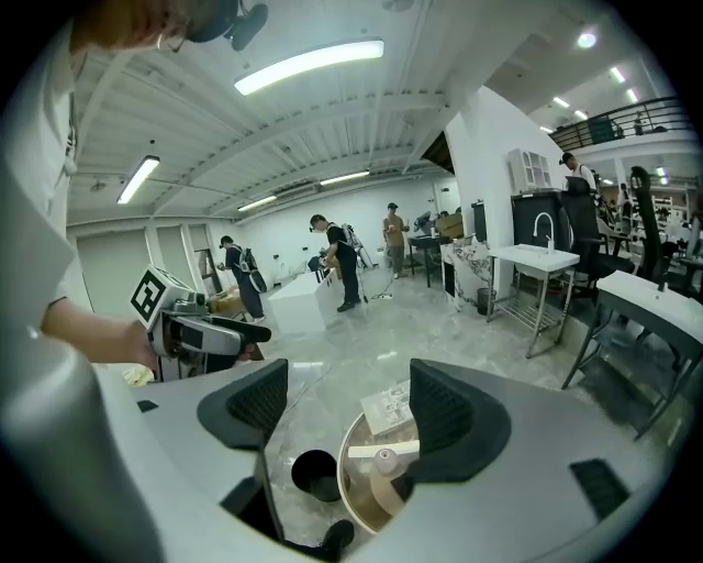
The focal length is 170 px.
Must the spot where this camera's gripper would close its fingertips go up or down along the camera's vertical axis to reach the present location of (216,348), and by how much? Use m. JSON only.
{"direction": "down", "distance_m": 0.021}

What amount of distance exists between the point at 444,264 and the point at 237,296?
417.4 centimetres

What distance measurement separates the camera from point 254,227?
5.089 meters

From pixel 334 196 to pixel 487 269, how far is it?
4458 millimetres

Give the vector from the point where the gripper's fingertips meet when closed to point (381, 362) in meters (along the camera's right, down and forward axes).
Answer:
(0.317, 0.725, 1.338)

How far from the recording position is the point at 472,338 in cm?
139.0

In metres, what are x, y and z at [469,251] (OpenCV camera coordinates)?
(1.405, -0.326, 1.667)

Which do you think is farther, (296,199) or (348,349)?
(296,199)

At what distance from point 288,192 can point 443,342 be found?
15.967ft

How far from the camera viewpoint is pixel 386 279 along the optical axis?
388.9 cm

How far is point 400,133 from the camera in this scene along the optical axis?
2.562 m

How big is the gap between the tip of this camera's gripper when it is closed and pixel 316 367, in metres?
1.693

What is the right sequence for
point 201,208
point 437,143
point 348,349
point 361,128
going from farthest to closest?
1. point 201,208
2. point 437,143
3. point 361,128
4. point 348,349

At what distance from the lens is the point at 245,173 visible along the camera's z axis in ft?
9.195

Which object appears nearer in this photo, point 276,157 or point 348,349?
point 348,349

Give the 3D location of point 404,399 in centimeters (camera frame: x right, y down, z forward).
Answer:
(23.1, 49.5, 57.6)

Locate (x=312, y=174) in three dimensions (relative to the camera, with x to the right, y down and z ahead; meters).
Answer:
(-0.837, -2.440, 3.439)

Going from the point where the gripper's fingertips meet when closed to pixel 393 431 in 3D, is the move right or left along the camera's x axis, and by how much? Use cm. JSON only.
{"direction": "right", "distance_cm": 17.8}

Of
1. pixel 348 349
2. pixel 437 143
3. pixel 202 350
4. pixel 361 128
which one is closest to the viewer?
pixel 202 350

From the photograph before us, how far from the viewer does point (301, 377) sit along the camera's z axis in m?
1.434

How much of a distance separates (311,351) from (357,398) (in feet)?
2.857

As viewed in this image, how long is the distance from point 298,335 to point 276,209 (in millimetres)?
4132

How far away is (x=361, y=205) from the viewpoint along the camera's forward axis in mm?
4791

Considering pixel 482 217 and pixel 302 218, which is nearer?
pixel 482 217

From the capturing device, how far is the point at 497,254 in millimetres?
1248

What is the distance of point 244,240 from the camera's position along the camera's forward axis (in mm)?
5259

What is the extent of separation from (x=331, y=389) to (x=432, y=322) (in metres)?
1.363
